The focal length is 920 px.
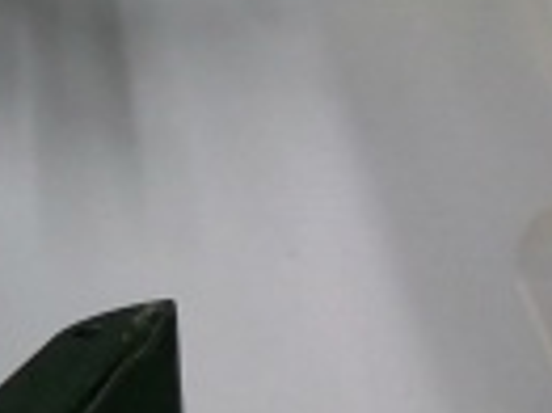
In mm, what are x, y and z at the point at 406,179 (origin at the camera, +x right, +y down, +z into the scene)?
(47, -9, 322)

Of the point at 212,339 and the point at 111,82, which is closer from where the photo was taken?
the point at 212,339

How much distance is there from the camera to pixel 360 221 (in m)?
0.316

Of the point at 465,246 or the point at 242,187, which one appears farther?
the point at 242,187

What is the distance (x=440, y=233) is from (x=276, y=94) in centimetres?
9.9

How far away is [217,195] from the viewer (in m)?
0.341

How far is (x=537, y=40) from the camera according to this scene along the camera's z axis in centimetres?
34.9

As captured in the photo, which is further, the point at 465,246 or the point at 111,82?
the point at 111,82

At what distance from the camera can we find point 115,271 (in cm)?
33.1

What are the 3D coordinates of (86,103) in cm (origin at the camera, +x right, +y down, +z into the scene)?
(-7.4, -4.1, 39.3)

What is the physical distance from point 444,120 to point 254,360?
0.374 ft

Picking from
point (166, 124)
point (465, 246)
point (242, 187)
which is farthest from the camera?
point (166, 124)

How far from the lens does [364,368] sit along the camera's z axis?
278mm

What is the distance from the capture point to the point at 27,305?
1.088 feet

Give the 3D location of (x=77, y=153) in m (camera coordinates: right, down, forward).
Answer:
(-0.074, -0.019, 0.375)

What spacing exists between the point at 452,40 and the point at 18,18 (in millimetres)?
200

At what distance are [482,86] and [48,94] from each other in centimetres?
18.0

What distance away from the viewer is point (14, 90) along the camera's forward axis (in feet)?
1.346

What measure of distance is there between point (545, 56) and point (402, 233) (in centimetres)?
9.6

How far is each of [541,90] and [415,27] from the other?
2.52 inches

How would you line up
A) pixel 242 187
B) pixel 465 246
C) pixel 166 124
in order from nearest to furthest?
pixel 465 246 < pixel 242 187 < pixel 166 124

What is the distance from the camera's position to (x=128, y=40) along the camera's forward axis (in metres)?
0.412

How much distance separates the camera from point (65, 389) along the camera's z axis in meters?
0.079
